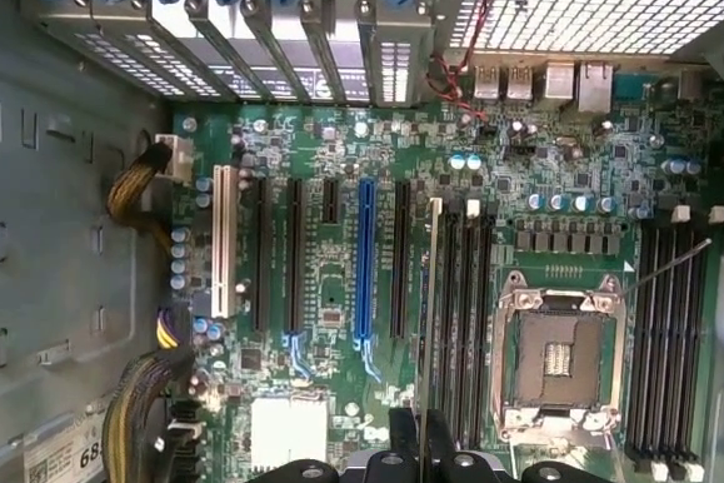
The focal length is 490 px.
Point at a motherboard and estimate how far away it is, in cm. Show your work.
Position in the image: (395, 203)
Edges: (172, 276), (714, 294)
Size in pixels = sqrt((714 - 172)^2 + (294 - 276)^2) = 542 px
Physical size: about 31.6 cm
Distance = focal length * physical size / size in pixels = 490 * 31.6 / 542 = 28.6 cm
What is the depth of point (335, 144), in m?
0.28
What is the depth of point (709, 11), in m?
0.19
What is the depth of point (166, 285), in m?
0.29
